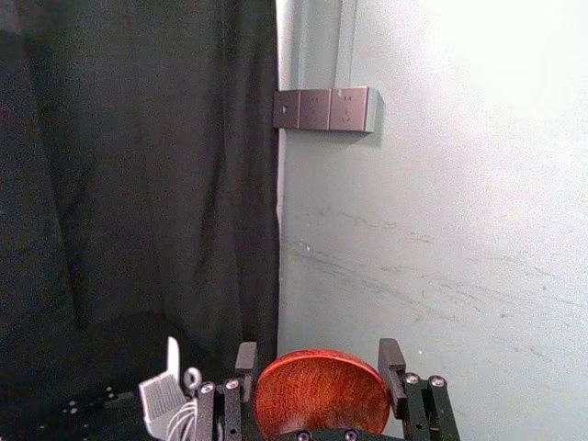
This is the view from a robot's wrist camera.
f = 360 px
Between the surface at [175, 264] and the surface at [279, 343], the lens is nearest to the surface at [175, 264].
Out of the surface at [316, 197] and the surface at [96, 367], the one further from the camera is the surface at [316, 197].
From the lens, the surface at [56, 99] is about 26 in away.
